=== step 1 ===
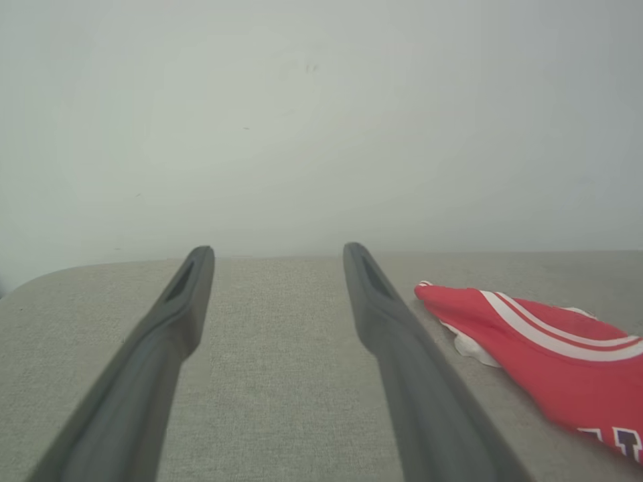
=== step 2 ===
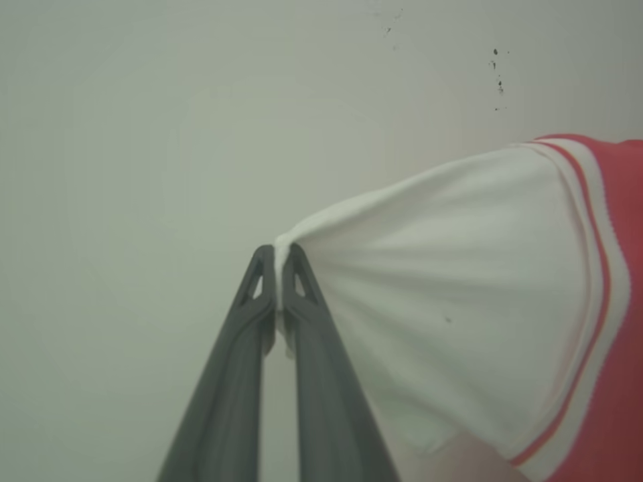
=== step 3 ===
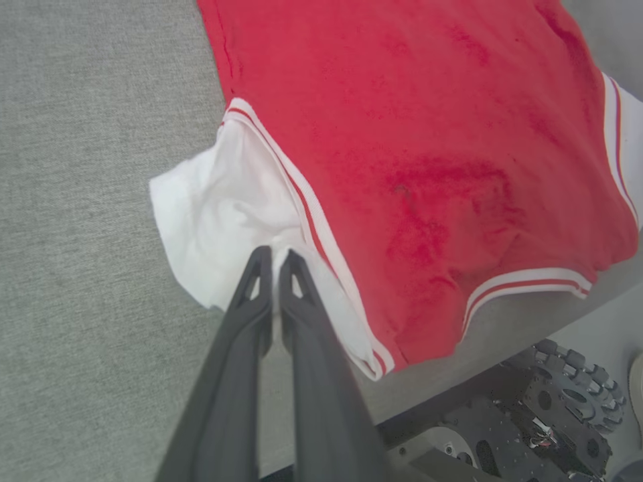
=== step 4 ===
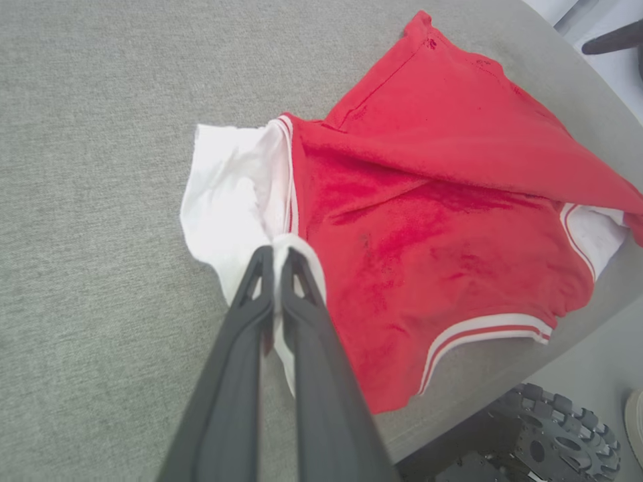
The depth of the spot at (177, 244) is 7 inches.
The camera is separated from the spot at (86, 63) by 8 inches.
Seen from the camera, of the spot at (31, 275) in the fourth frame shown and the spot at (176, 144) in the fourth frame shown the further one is the spot at (176, 144) in the fourth frame shown.
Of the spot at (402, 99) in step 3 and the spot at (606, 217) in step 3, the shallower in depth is the spot at (402, 99) in step 3.
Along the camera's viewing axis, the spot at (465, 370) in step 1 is 11 inches out.
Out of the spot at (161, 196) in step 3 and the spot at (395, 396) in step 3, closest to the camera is the spot at (161, 196) in step 3.
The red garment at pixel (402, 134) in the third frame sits 9 inches from the camera.
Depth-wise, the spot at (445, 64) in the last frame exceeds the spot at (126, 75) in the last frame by 5 inches.
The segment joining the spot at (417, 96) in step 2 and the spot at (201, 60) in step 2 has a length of 10 inches.
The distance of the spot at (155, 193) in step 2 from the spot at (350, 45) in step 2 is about 11 inches.
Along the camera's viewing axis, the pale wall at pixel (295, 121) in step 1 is 21 inches out.
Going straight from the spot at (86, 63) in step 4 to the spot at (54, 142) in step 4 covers 3 inches.
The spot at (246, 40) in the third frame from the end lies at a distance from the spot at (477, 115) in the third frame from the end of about 11 inches.
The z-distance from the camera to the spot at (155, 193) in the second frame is 14 inches.
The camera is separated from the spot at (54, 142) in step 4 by 7 inches.
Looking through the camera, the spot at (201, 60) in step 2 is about 14 inches away.
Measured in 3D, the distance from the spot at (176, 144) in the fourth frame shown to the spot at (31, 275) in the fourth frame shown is 4 inches.
